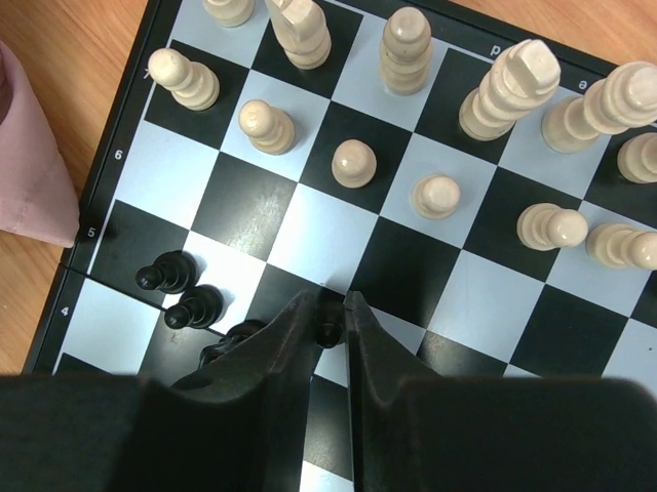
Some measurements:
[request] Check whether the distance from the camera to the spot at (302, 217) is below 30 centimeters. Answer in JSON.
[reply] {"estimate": true}
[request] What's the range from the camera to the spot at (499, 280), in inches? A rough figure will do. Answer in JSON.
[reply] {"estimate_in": 6}
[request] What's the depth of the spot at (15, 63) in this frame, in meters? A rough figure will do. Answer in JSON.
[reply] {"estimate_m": 0.17}
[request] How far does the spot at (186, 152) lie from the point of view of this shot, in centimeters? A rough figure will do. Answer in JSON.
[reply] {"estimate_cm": 17}
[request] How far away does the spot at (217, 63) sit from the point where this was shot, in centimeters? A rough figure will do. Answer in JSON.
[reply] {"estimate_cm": 16}
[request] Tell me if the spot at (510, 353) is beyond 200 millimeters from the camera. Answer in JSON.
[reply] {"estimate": false}
